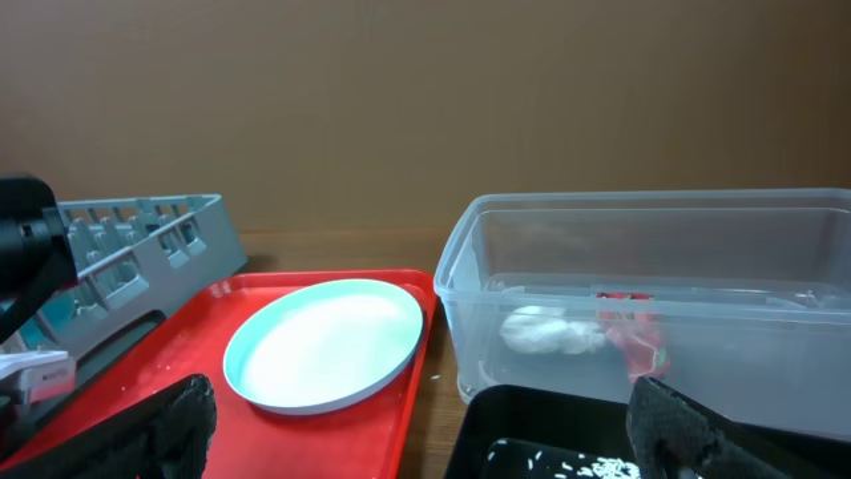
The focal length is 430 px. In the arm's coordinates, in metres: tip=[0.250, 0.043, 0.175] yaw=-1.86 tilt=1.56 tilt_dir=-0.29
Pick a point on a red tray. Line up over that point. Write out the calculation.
Red tray: pixel (338, 445)
Spot straight below the gripper: below the picture
Error right in the picture ≈ -0.084 m
Error up in the picture ≈ 0.145 m
Picture right, in the arm's axes = (cos(yaw), sin(yaw)) = (cos(-1.86), sin(-1.86)) = (-0.285, -0.958)
Picture up, in the arm's axes = (-sin(yaw), cos(yaw)) = (0.958, -0.285)
Move = error right * picture right + error up * picture up = -0.084 * (-0.285, -0.958) + 0.145 * (0.958, -0.285) = (0.163, 0.039) m
New position = tip + move = (0.250, 0.043) + (0.163, 0.039) = (0.413, 0.082) m
Distance to move = sqrt(0.163^2 + 0.039^2) = 0.168 m
Already lined up (within 0.02 m)? 0.168 >= 0.02, so no
